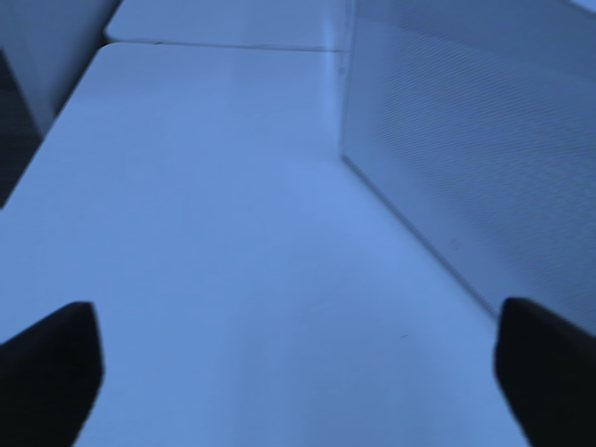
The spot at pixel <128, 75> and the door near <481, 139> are fifty-six centimetres apart.
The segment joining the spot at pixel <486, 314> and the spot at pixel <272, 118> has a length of thirty-eight centimetres.
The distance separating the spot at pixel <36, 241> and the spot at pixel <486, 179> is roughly forty-five centimetres.
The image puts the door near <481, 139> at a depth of forty-eight centimetres.
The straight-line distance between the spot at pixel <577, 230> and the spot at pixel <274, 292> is twenty-eight centimetres.
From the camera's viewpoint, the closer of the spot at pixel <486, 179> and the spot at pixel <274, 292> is the spot at pixel <486, 179>.
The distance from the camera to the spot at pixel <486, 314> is fifty-seven centimetres.
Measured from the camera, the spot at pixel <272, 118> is seventy-nine centimetres away.
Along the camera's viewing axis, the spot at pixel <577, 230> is forty-two centimetres out.
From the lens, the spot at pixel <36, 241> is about sixty-three centimetres away.
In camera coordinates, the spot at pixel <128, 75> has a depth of eighty-six centimetres.
